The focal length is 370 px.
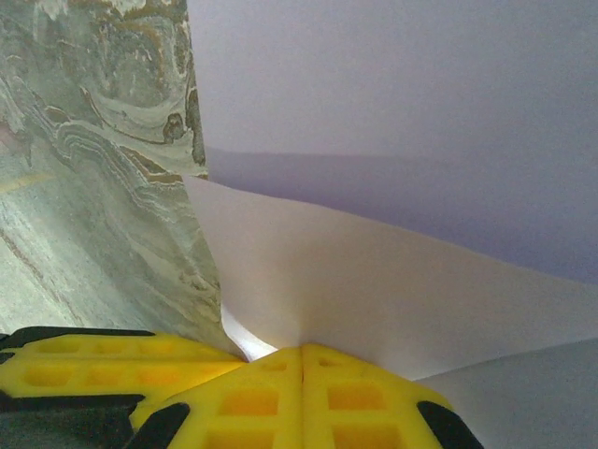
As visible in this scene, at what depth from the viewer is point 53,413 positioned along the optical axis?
7.2cm

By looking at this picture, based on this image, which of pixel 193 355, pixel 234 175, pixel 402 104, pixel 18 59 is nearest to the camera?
pixel 402 104

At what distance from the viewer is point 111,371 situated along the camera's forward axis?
9.4cm

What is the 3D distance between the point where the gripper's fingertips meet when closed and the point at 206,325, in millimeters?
39

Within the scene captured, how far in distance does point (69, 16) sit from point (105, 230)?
0.232ft

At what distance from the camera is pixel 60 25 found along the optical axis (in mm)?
112

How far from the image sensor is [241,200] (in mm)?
89

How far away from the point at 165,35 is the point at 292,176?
0.048 m

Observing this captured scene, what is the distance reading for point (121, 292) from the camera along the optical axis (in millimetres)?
145

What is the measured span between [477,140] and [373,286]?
0.110ft

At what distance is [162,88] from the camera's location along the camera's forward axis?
95 millimetres

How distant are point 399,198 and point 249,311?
55 mm

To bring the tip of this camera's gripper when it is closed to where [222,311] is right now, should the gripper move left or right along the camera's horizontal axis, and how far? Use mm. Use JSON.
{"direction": "left", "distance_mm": 24}

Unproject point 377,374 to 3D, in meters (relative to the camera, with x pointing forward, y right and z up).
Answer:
(0.073, 0.015, -0.030)

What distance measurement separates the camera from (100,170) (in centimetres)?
12.5

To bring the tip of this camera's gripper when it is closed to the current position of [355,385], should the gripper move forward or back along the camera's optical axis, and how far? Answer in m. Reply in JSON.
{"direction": "back", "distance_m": 0.023}

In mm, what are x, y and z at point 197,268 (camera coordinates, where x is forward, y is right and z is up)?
(110, -31, -13)

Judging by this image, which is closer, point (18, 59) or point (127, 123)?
point (127, 123)

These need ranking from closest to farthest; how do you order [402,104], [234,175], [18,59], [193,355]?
[402,104] < [234,175] < [193,355] < [18,59]

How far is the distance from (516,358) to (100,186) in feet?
0.432

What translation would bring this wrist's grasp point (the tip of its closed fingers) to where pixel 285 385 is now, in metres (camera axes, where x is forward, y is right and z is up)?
(-0.024, -0.004, 0.005)

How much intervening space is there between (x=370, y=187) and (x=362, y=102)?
0.051 feet

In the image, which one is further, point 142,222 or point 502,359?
point 142,222

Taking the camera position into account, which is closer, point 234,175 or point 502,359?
point 502,359

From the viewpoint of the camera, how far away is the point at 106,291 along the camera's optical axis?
152 millimetres

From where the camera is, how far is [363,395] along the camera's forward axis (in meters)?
0.071

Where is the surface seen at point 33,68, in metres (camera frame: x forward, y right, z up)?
(0.130, -0.096, 0.056)
